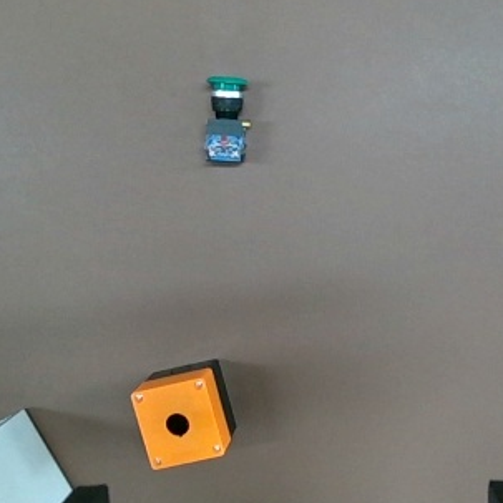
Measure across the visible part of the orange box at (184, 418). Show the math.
True size ≈ 8.8 cm
Edges: (173, 369), (195, 460)
Size in pixels = √((195 - 173)² + (460 - 369)²) = 94 px
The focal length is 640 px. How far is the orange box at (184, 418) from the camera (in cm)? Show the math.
Depth = focal length · true size / size in pixels = 640 · 8.8 / 94 = 59.9 cm
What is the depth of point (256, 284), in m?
0.637
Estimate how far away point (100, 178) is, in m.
0.627
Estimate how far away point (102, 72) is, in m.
0.612
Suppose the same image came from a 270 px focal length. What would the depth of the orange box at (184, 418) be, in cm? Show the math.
Depth = focal length · true size / size in pixels = 270 · 8.8 / 94 = 25.3 cm
